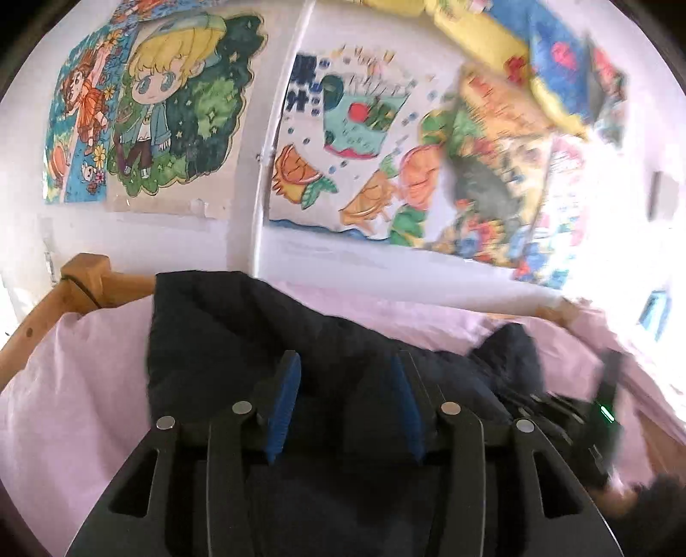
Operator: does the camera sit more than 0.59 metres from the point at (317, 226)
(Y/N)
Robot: N
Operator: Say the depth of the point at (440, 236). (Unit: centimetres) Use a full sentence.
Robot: In camera coordinates, the point at (440, 236) has a depth of 44.2 centimetres.
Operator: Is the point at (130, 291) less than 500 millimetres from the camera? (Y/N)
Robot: Y
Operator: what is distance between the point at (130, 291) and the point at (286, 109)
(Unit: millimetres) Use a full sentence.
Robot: A straight line from the point at (130, 291) to the point at (286, 109) would be 373 millimetres long.
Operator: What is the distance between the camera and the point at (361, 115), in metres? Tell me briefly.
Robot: The point at (361, 115) is at a depth of 0.314 metres.
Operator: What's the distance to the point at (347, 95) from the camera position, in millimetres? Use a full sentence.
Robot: From where the picture was taken, the point at (347, 95) is about 294 millimetres away.
